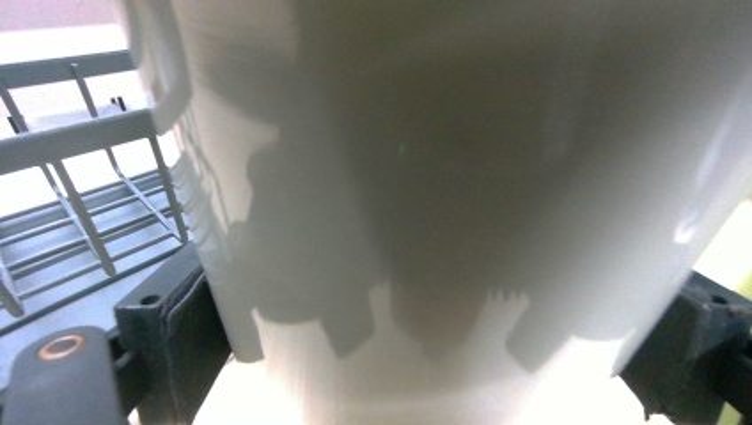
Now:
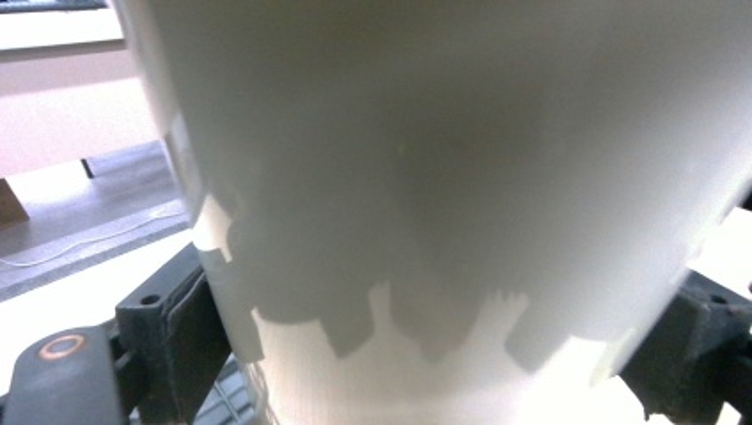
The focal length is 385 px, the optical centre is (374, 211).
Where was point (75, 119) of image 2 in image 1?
out of view
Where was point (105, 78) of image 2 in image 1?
[26, 25]
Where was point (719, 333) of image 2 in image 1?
on the gripper
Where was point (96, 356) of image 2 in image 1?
on the gripper
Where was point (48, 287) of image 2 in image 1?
out of view
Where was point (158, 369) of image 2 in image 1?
on the gripper
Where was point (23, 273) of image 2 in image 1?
out of view
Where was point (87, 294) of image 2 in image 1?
out of view
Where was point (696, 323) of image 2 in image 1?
on the gripper
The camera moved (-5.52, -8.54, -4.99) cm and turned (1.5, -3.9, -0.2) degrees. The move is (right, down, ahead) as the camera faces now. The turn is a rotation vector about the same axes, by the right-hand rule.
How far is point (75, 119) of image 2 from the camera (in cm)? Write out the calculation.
In image 1: out of view, so can't triangulate
Estimated depth ≈ 126.4 cm
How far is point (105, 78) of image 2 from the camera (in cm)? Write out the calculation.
In image 1: (26, 25)
Lens distortion: small
Corrected for the turn = (26, 25) rotated by (-1.5, 3.9, 0.2) degrees = (75, 46)
Shift in y = 46 - 78 = -32 px
Pixels from centre = 46 - 211 = -165 px
Depth = (focal length × move down - pixels from centre × move ahead) / shift = (385 × (-8.54) - (-165) × (-4.99)) / (-32) = (-3287.9 - 823.35) / (-32) = -4111.25 / (-32) = 128.5 cm
